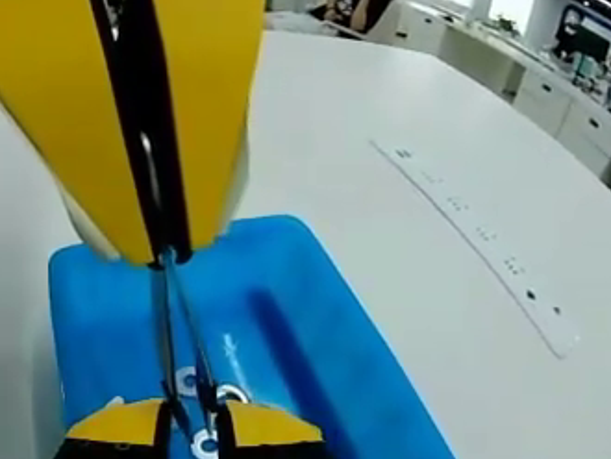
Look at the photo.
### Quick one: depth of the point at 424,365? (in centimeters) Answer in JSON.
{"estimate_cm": 21.5}

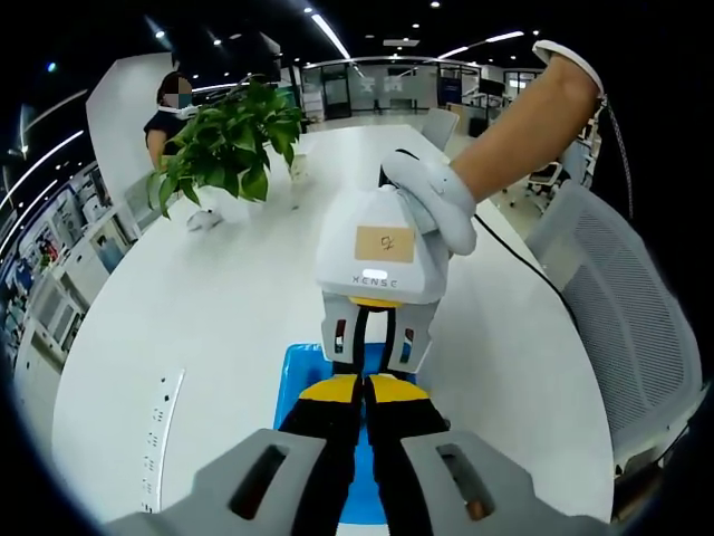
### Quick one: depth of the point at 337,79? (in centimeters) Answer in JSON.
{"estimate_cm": 480.5}

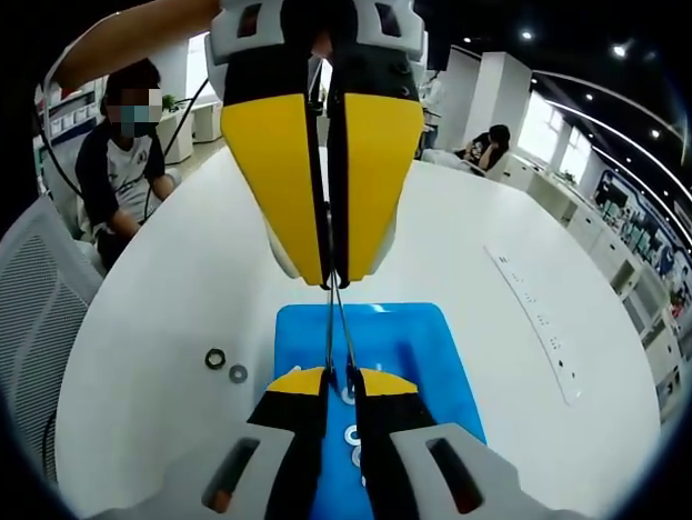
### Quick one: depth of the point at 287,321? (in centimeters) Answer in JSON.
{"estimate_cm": 14.7}

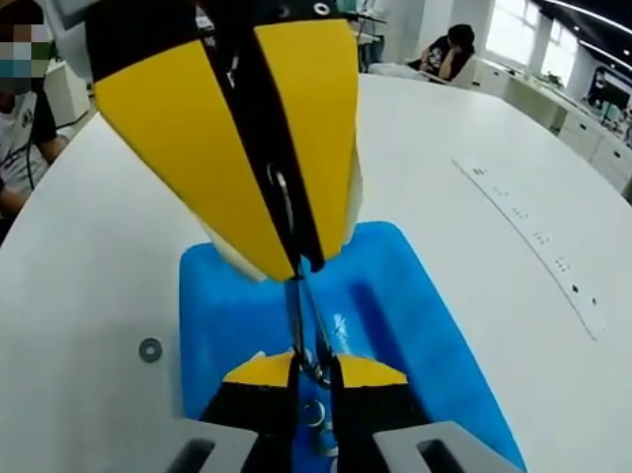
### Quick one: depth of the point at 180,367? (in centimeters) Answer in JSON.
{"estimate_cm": 14.2}

